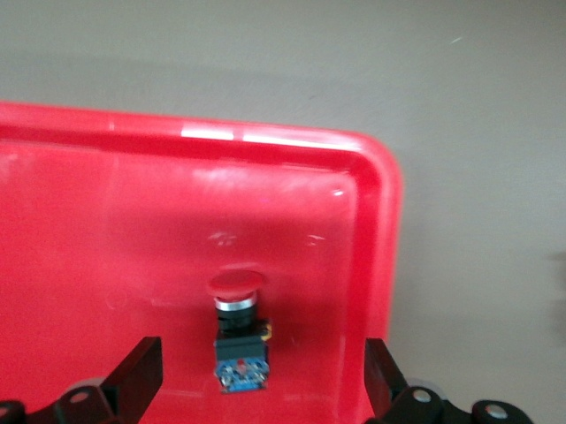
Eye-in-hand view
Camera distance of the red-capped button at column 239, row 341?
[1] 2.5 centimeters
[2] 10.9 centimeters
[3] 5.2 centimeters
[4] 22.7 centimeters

4

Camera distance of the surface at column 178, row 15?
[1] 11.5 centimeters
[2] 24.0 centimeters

2

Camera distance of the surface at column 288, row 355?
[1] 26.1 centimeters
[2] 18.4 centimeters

1

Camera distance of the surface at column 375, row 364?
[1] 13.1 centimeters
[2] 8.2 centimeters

1

